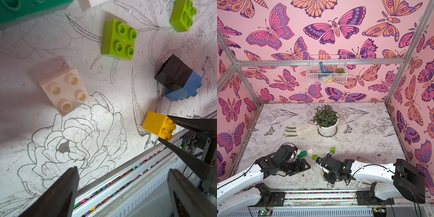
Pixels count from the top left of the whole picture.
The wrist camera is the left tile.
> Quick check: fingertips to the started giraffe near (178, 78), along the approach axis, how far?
Around 11.6 centimeters.
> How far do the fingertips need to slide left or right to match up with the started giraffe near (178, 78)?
Right 7.9 centimeters.
